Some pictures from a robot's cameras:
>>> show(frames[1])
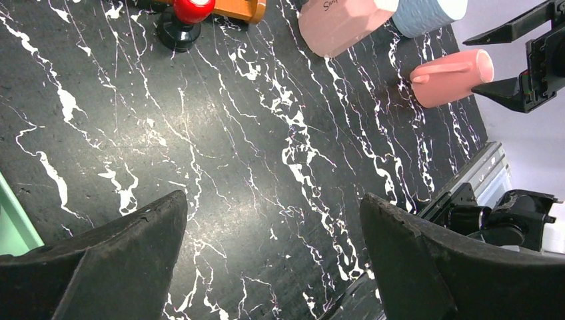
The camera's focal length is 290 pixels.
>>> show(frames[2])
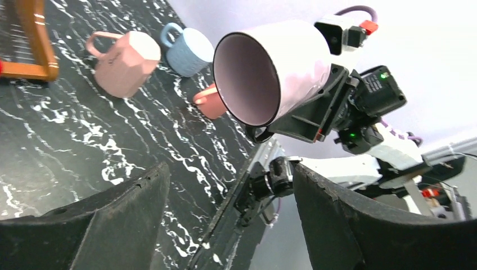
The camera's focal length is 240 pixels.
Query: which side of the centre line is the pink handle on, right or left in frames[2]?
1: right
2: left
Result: 2
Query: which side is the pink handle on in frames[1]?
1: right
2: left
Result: 1
